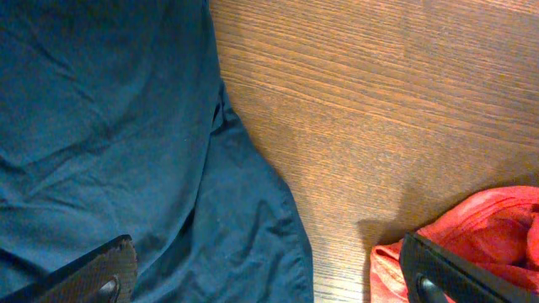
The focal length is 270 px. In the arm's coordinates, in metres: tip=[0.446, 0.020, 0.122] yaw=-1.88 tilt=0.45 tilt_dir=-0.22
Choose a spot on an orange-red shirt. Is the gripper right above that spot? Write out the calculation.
Orange-red shirt: pixel (496, 227)
Where the gripper would land: (275, 195)
Offset right in the picture: about 0.171 m
Offset up in the picture: about -0.023 m
Picture right, in the arm's axes = (cos(yaw), sin(yaw)) = (cos(-1.88), sin(-1.88)) = (-0.304, -0.953)
Picture up, in the arm's axes = (-sin(yaw), cos(yaw)) = (0.953, -0.304)
Move = offset right * picture right + offset up * picture up = 0.171 * (-0.304, -0.953) + (-0.023) * (0.953, -0.304) = (-0.074, -0.156) m
New position = tip + move = (0.446, 0.020) + (-0.074, -0.156) = (0.372, -0.136) m
Length of the move = sqrt((-0.074)^2 + (-0.156)^2) = 0.173 m
Lined up (within 0.02 m)? 0.173 >= 0.02, so no
